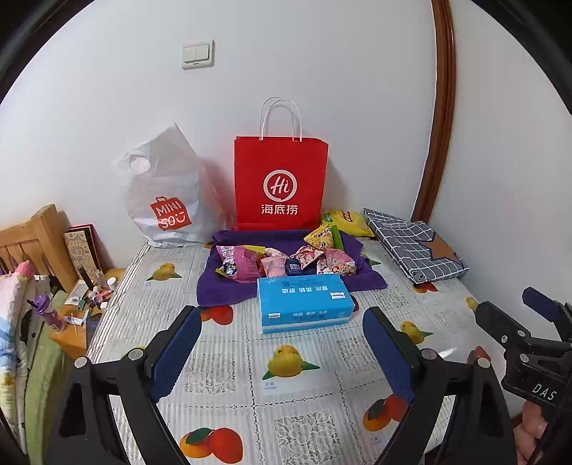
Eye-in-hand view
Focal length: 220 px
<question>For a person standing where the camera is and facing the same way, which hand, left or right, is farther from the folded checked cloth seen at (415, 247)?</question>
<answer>left</answer>
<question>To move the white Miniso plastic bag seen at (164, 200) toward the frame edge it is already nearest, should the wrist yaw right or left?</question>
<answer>right</answer>
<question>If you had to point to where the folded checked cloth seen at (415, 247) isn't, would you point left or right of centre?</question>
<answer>left</answer>
